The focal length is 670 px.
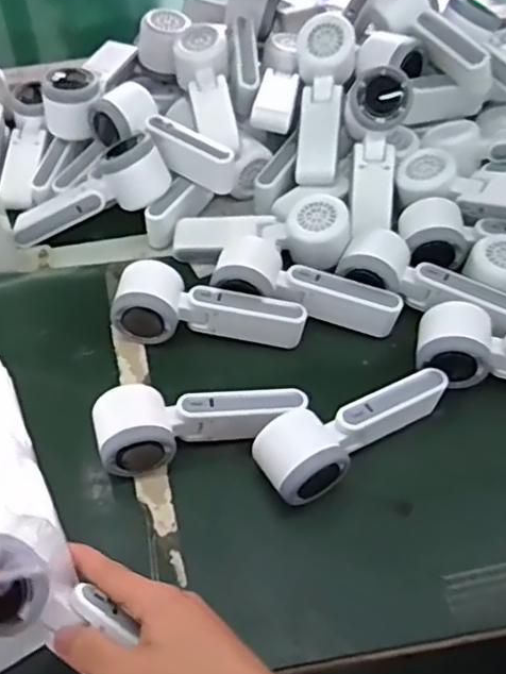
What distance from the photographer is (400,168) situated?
691mm

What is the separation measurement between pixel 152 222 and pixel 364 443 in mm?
299

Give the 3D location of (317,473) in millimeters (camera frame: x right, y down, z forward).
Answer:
(46, 100, 480)

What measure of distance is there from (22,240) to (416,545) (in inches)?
18.38

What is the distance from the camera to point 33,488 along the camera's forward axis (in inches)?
18.77

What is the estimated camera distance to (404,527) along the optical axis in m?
0.516

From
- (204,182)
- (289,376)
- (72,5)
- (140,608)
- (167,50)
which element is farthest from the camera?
(72,5)

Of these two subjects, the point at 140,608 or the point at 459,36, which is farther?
the point at 459,36

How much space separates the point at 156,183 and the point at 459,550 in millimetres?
428

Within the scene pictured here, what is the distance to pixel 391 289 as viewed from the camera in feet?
2.005

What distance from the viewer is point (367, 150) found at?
27.09 inches

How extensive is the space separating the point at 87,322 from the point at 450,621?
1.293 feet

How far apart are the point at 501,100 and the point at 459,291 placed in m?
0.267

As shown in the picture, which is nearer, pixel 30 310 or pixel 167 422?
pixel 167 422

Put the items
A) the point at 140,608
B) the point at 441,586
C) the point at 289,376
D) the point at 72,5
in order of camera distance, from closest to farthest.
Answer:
the point at 140,608, the point at 441,586, the point at 289,376, the point at 72,5

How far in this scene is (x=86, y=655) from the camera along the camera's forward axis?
34.3 cm

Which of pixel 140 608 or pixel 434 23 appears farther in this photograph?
pixel 434 23

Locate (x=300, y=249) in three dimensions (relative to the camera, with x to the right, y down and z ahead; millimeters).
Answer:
(42, -80, 651)

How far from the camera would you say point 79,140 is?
0.724 metres

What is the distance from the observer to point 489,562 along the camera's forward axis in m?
0.498

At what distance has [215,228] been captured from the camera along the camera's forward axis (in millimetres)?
658

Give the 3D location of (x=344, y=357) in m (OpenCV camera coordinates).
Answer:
(0.083, 0.022, 0.626)

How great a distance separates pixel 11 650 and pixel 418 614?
0.289 metres
